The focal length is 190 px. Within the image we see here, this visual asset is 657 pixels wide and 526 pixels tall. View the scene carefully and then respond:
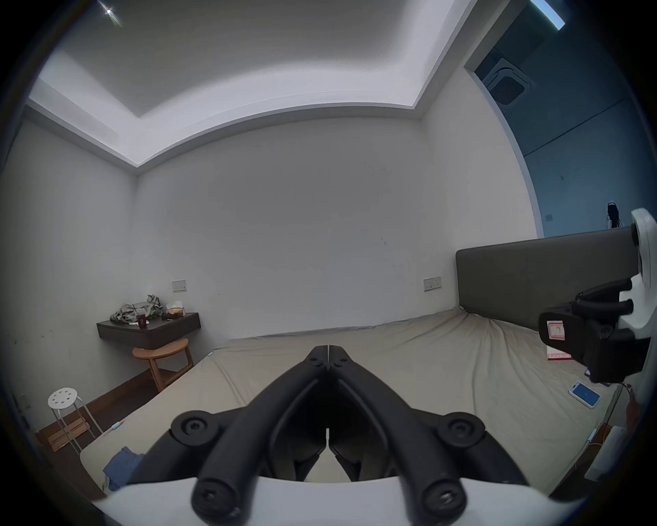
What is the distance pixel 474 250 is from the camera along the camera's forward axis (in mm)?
1194

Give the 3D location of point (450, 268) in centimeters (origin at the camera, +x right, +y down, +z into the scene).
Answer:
(105.9, 4.4, 148.8)

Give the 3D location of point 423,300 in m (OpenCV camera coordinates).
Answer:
(0.784, 0.306, 1.478)

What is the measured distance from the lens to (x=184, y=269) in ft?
4.69

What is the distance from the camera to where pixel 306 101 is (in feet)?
4.61

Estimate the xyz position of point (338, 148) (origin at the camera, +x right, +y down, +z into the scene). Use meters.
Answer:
(0.083, -0.991, 1.484)

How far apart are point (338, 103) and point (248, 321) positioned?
6.619 ft

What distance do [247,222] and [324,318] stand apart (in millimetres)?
971

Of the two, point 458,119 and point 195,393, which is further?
point 458,119

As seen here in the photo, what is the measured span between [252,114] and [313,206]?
43.93 inches

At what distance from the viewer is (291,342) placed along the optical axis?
129.0 centimetres

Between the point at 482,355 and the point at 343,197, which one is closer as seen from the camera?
the point at 482,355

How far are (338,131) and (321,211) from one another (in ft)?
2.63

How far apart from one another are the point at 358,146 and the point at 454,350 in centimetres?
166.4

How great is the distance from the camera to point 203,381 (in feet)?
2.44

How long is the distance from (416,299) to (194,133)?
2585 millimetres

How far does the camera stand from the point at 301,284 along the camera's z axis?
1455mm

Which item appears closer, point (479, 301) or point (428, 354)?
point (428, 354)

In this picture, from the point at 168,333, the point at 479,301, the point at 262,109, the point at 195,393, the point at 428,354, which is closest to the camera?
the point at 195,393

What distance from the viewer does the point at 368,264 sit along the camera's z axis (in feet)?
4.83

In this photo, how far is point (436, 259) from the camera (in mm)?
1486

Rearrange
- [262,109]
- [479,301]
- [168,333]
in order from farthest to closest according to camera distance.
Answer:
[262,109], [479,301], [168,333]

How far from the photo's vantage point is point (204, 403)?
0.57m
